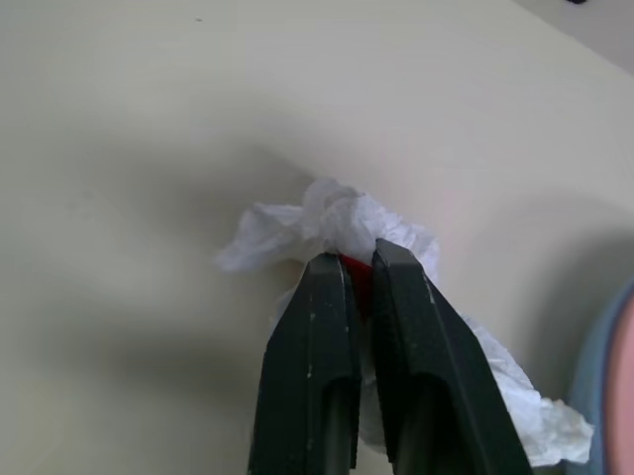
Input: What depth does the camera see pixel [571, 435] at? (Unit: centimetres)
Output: 9.1 cm
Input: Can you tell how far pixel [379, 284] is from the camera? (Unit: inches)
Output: 2.9 in
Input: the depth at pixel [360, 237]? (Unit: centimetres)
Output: 8.5 cm
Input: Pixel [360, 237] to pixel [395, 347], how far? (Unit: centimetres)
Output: 3.0 cm
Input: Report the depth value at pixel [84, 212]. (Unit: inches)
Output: 4.5 in
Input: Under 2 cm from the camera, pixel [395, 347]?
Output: no
